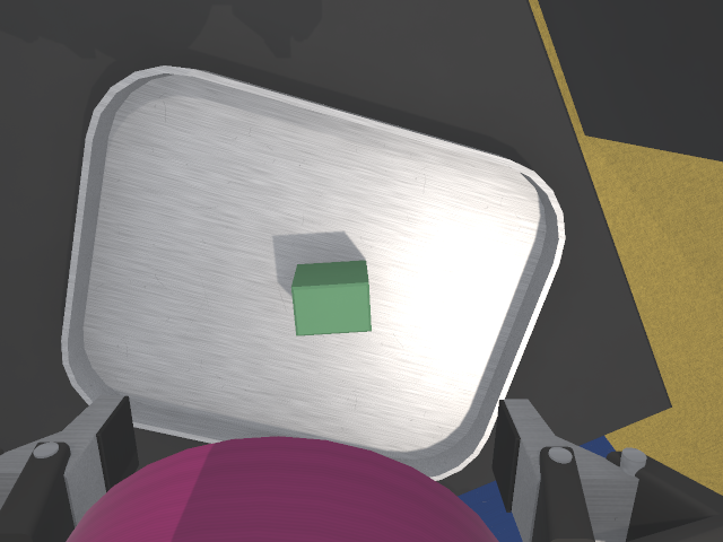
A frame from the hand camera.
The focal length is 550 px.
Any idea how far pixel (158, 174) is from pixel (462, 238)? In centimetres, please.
They're about 19.6 cm apart.
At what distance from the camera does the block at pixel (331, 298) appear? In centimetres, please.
Close to 31.9 cm.
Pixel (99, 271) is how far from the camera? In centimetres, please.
I'd say 35.8 cm.
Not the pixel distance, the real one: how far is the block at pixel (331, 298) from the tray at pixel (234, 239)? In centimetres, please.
Straight line: 8.2 cm.
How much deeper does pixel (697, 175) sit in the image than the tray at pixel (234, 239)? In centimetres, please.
Depth difference is 88.8 cm.
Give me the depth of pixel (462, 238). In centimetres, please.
Looks like 35.8 cm.
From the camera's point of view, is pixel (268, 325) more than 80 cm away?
No
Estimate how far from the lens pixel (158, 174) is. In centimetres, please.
The depth is 33.9 cm.
